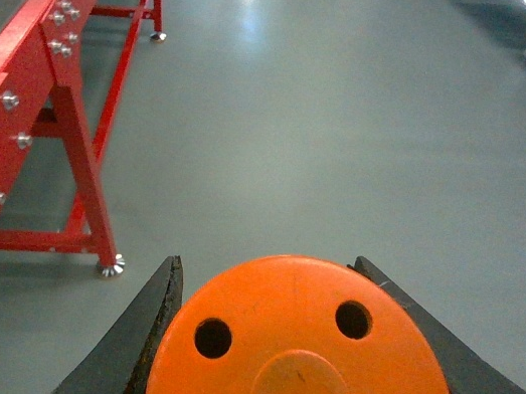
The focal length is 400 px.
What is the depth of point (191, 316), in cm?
6.7
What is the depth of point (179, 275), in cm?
12.2
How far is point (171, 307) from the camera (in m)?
0.092
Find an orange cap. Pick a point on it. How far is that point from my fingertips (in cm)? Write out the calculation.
Where the fingertips would meet: at (260, 274), depth ≈ 10.1 cm
Orange cap: at (299, 344), depth ≈ 6.2 cm
Forward = object depth - fingertip depth = 6.2 - 10.1 = -3.9 cm
Right of the fingertips ≈ 0.3 cm
Down from the fingertips ≈ 0.2 cm
Total distance = √(forward² + right² + down²) = √((-3.9)² + 0.3² + 0.2²) = 3.9 cm
